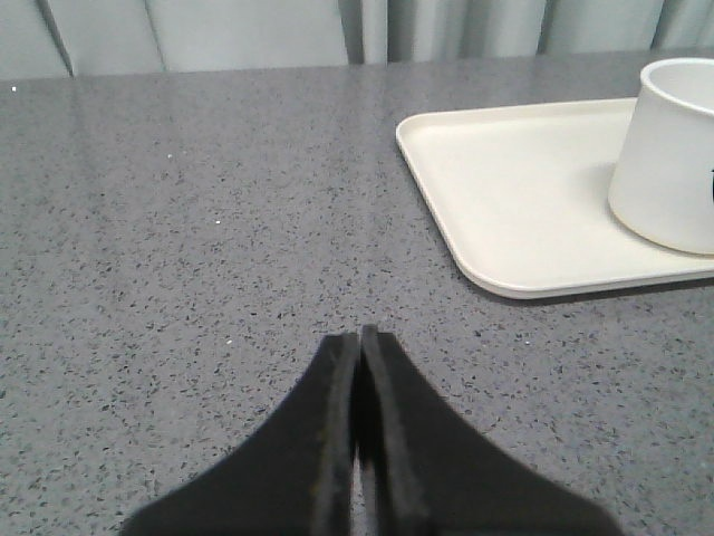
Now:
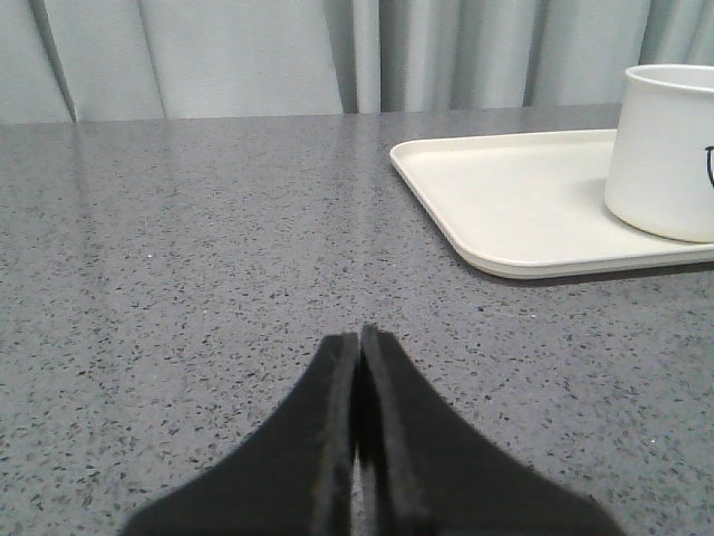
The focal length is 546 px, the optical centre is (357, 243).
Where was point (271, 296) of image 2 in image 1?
[278, 316]
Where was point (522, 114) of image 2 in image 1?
[535, 67]
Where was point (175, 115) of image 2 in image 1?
[175, 68]
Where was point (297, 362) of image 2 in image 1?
hidden
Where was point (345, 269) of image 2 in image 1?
[349, 282]
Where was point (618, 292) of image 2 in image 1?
[611, 313]
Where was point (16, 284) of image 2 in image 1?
[35, 298]
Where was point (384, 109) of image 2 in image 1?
[391, 58]
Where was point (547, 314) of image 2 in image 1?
[541, 340]
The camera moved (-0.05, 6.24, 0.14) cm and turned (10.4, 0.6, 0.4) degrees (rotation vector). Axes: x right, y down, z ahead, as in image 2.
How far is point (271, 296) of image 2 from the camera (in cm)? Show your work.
In image 1: (278, 316)
Lens distortion: small
Without the rotation = (278, 316) rotated by (-10.4, -0.6, -0.4) degrees = (270, 421)
Disparity in y = 421 − 296 = 125 px
Pixels from centre = 421 − 243 = 178 px
Depth = (focal length × move down − pixels from centre × move ahead) ÷ disparity = (546 × 6.24 − 178 × 0.14) ÷ 125 = (3407.04 − 24.92) ÷ 125 = 3382.12 ÷ 125 = 27.1 cm
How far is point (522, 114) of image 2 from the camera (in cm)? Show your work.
In image 1: (535, 67)
Lens distortion: small
Without the rotation = (535, 67) rotated by (-10.4, -0.6, -0.4) degrees = (521, 171)
Disparity in y = 171 − 114 = 57 px
Pixels from centre = 171 − 243 = -72 px
Depth = (focal length × move down − pixels from centre × move ahead) ÷ disparity = (546 × 6.24 − (-72) × 0.14) ÷ 57 = (3407.04 − (-10.08)) ÷ 57 = 3417.12 ÷ 57 = 59.9 cm
